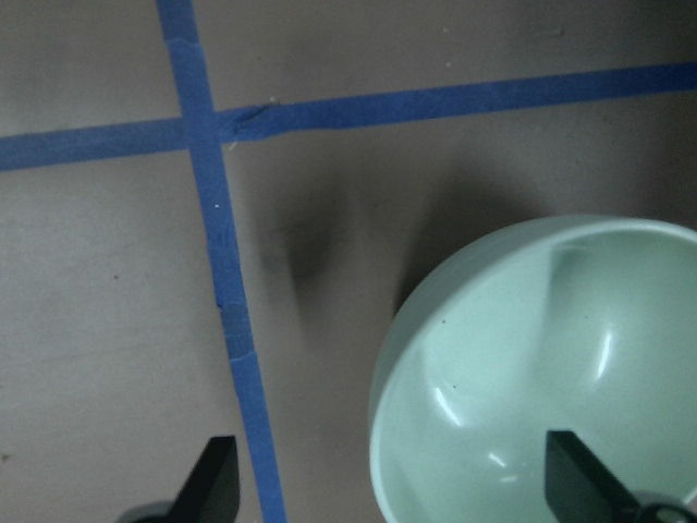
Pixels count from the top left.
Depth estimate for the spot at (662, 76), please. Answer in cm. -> 18.3 centimetres
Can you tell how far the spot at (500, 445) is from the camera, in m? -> 0.212 metres
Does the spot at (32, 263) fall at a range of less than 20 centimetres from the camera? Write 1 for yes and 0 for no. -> 1
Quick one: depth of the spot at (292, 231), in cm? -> 17.8 centimetres
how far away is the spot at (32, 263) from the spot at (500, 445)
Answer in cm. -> 19.0 centimetres
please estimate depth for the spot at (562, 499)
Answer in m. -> 0.134 metres
